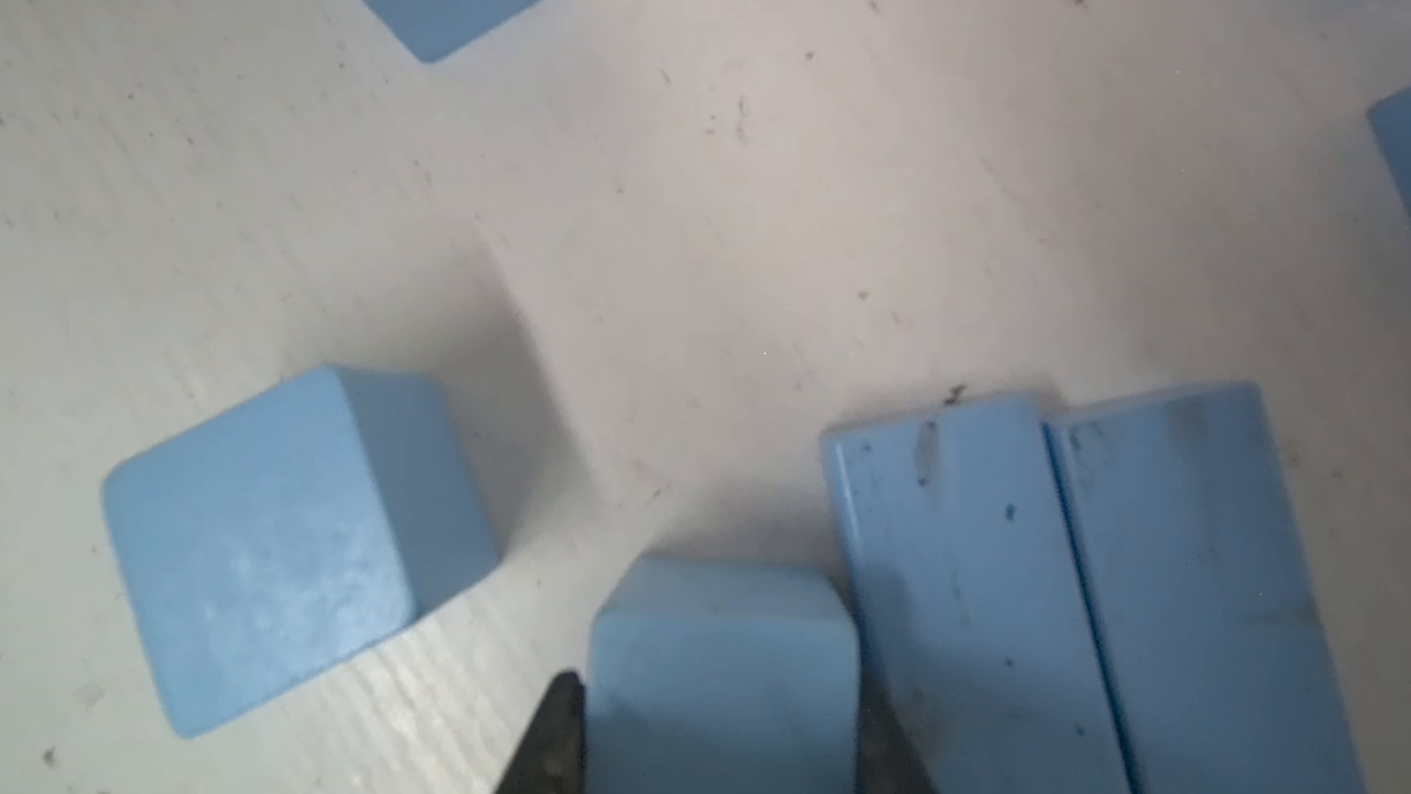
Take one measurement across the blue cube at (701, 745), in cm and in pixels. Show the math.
Real span: about 2.9 cm
Opposite edges: (586, 742), (857, 750)
Span in the image = sqrt((857 - 586)^2 + (750 - 742)^2) = 271 px
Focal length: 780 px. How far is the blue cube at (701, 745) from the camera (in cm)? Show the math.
Distance from the camera = focal length * real span / span in the image = 780 * 2.9 / 271 = 8.3 cm
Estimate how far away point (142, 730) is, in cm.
11.4
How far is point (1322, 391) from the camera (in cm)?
12.2
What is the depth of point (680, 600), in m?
0.09
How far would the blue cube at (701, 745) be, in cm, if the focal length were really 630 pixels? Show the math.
Distance from the camera = focal length * real span / span in the image = 630 * 2.9 / 271 = 6.7 cm
